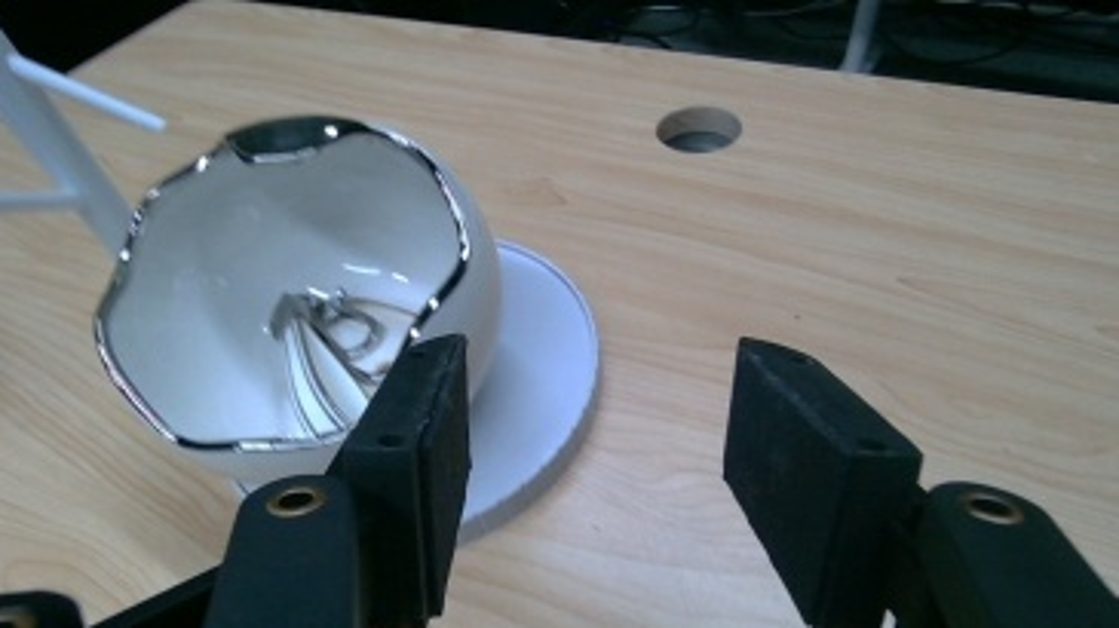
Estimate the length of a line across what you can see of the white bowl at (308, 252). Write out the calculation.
Physical span ~ 12.8 cm
Edge pixels: (115, 385), (473, 202)
Span in pixels = sqrt((473 - 115)**2 + (385 - 202)**2) = 402 px
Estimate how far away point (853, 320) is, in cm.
29.0
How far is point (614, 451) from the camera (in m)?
0.265
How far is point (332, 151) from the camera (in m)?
0.224
